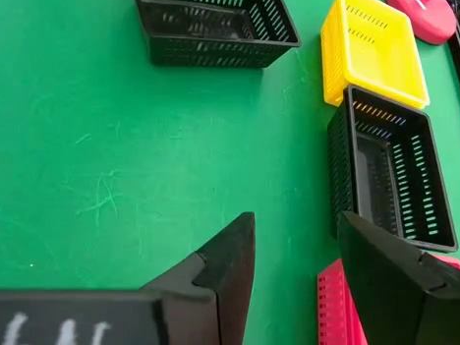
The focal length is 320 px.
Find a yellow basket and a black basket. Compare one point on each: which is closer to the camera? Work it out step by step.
Yellow basket: at (370, 55), depth ≈ 43.0 cm
Black basket: at (385, 172), depth ≈ 35.9 cm
Depths: 35.9 < 43.0
Answer: black basket
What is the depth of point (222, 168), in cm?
28.1
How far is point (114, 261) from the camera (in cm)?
21.7
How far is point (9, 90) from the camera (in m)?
0.23
